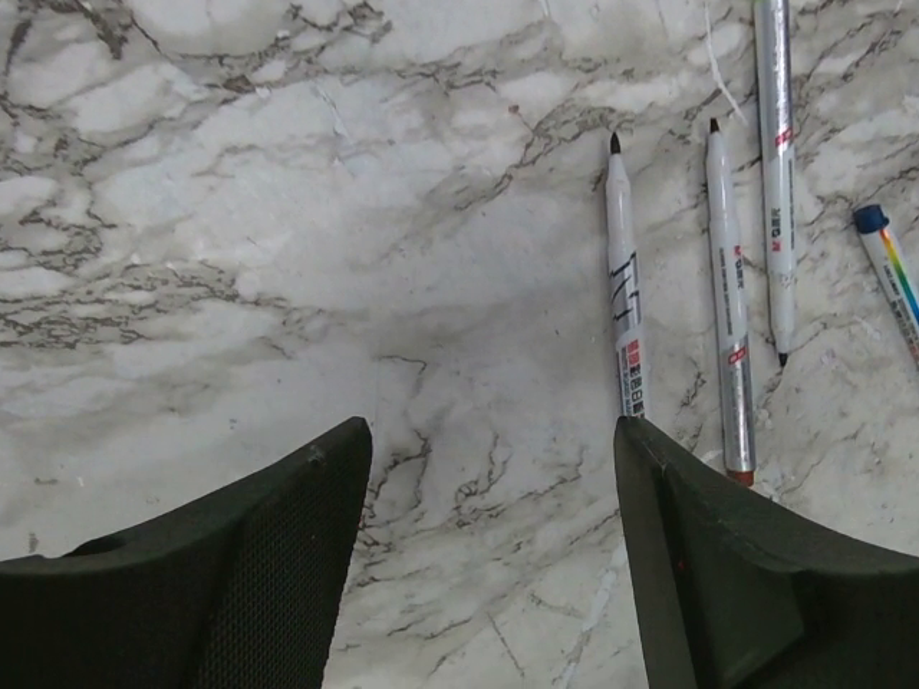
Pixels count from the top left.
Prompt: Sweeping your eyes across from the right edge, would the blue cap @ [869, 216] be seen after or before the midpoint?
Response: before

Prompt: If this photo were rotated 180 degrees, would the blue cap @ [869, 216] end up right of centre?
Response: no

